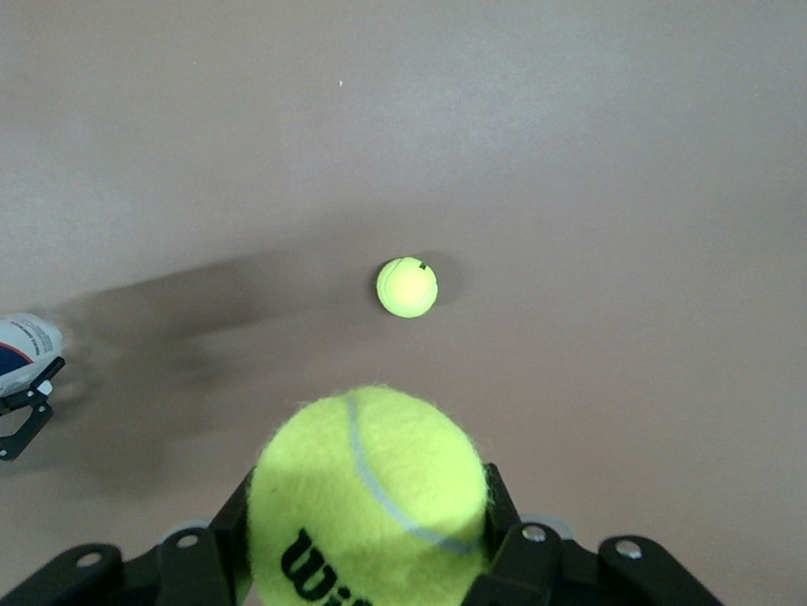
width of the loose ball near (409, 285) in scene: 68 mm.
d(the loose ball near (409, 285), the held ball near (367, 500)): 422 mm.
